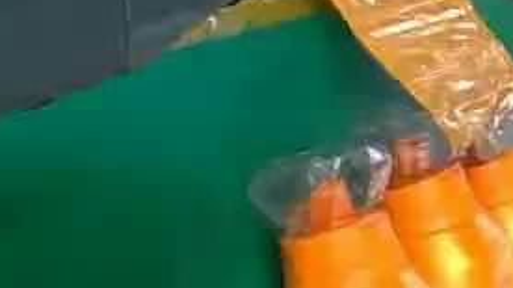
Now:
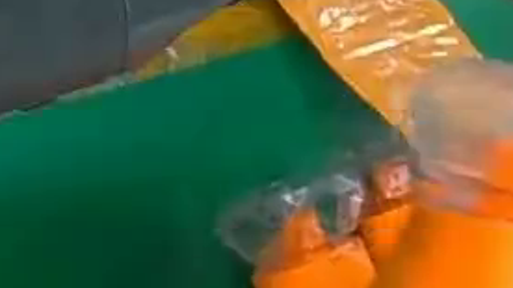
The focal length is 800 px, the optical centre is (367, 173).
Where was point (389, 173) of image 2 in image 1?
[412, 149]
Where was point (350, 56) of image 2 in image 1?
[378, 33]
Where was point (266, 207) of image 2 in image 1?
[298, 174]
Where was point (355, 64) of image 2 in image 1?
[384, 41]
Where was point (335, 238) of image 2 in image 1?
[363, 208]
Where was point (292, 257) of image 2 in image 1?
[321, 223]
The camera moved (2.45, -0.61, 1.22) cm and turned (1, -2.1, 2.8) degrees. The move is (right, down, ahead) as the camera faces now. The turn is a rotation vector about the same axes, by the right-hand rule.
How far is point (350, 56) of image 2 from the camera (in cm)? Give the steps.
Match in image 1: (378, 33)
Lens distortion: small
Without the rotation = (378, 33) rotated by (-1, 2.1, -2.8) degrees = (401, 46)
Parallax in x = 401 - 350 = 51 px
Pixels from centre = 401 - 367 = 34 px
Depth = (focal length × move right - pixels from centre × move ahead) / parallax = (800 × 2.45 - 34 × 1.22) / 51 = (1960 - 41.48) / 51 = 1918.52 / 51 = 37.6 cm
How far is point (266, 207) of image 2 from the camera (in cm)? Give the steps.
Match in image 1: (298, 174)
Lens distortion: small
Without the rotation = (298, 174) rotated by (-1, 2.1, -2.8) degrees = (328, 191)
Parallax in x = 328 - 266 = 62 px
Pixels from centre = 328 - 367 = -39 px
Depth = (focal length × move right - pixels from centre × move ahead) / parallax = (800 × 2.45 - (-39) × 1.22) / 62 = (1960 - (-47.58)) / 62 = 2007.58 / 62 = 32.4 cm
